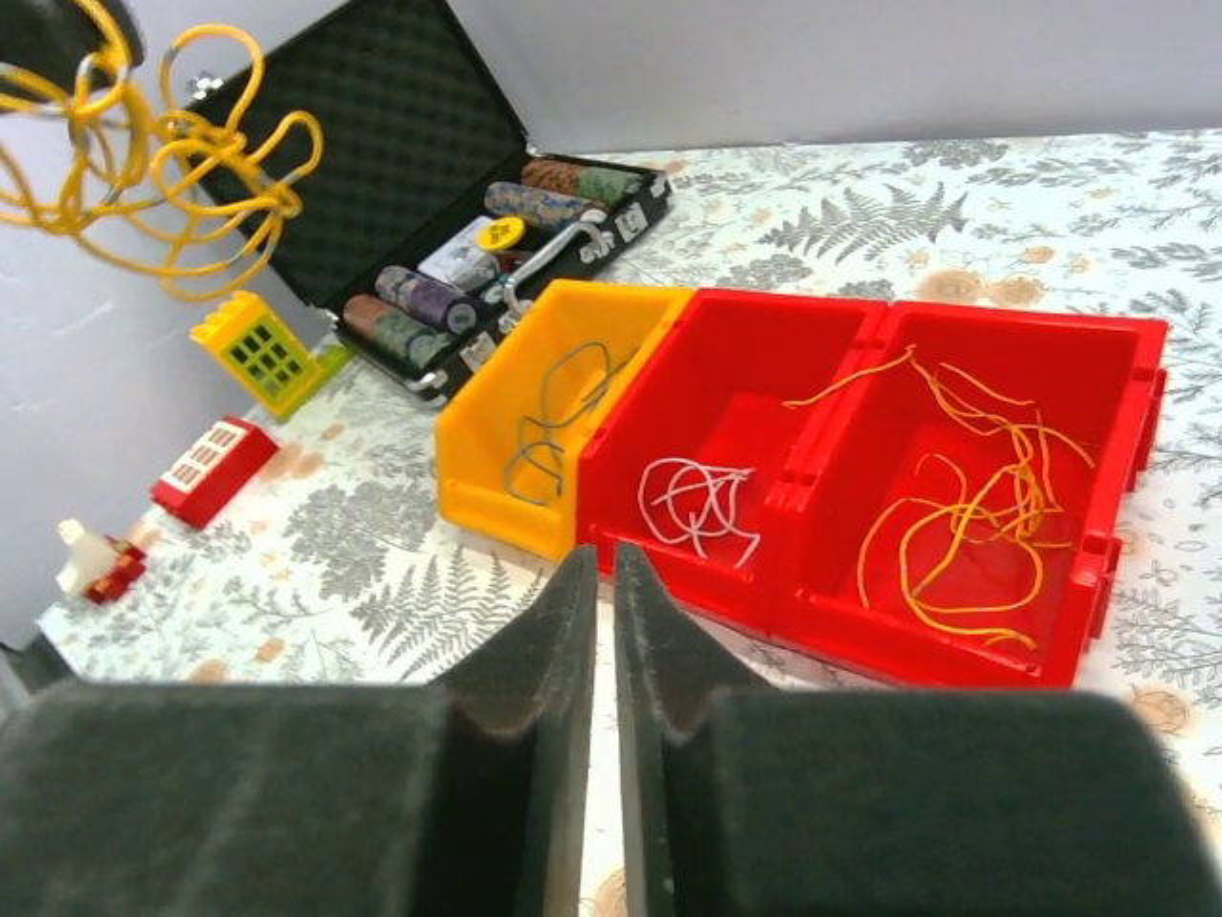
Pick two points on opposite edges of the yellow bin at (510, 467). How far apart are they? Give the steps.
Real size ≈ 18.2 cm
Edges: (482, 532), (600, 283)
Size in the image = sqrt((600 - 482)^2 + (532 - 283)^2) = 276 px
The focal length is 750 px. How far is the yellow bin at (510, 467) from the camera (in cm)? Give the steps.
Distance = focal length * real size / size in the image = 750 * 18.2 / 276 = 49.5 cm
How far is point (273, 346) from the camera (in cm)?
68.7
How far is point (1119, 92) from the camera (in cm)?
51.8
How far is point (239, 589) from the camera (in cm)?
57.3
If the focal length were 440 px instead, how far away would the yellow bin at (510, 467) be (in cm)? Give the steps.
Distance = focal length * real size / size in the image = 440 * 18.2 / 276 = 29.0 cm
